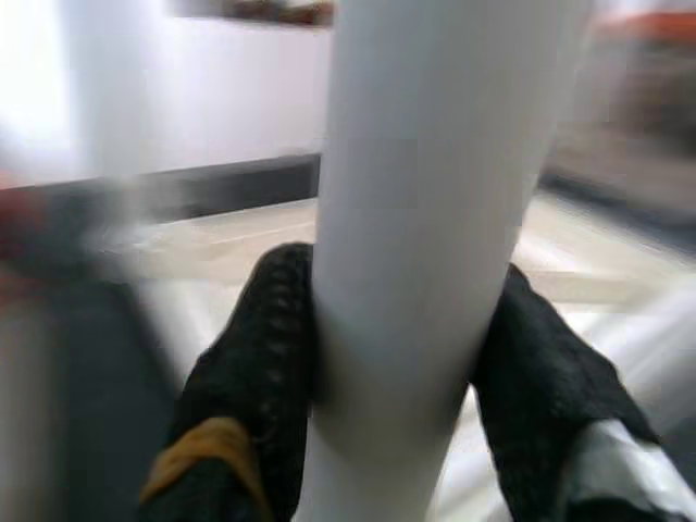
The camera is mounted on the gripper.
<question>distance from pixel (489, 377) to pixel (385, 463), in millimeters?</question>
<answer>I'd say 25 mm.</answer>
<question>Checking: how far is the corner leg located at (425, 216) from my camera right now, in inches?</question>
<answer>Maybe 2.2 in.</answer>
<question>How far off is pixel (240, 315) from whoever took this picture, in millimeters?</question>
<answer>Somewhere near 66 mm.</answer>
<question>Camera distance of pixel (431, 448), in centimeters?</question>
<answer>Looks like 8.0 cm.</answer>
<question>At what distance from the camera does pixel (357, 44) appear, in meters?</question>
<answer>That's 0.055 m.</answer>
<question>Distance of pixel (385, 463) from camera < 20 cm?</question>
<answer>yes</answer>
